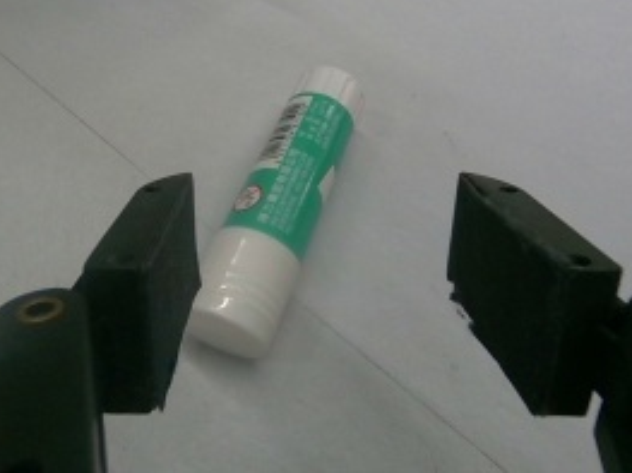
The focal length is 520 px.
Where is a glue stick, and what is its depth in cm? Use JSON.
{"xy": [255, 250], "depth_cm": 13.7}
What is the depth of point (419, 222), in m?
0.17
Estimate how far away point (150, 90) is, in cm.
20.9
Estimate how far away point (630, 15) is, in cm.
23.8
